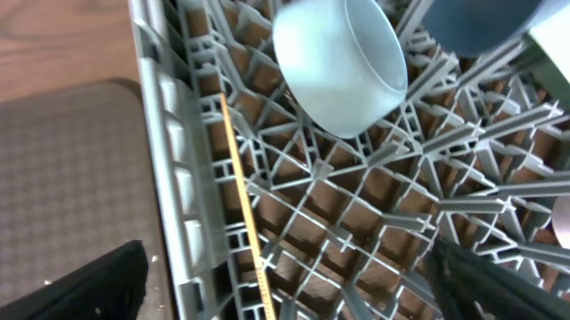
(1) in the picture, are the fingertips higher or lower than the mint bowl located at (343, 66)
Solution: Lower
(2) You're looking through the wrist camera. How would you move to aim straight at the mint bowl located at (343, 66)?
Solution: 39mm to the right and 48mm up
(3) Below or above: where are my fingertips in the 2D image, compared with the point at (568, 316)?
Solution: Above
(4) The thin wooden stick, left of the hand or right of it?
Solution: Left
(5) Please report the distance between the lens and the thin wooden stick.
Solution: 262mm
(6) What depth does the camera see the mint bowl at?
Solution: 186mm
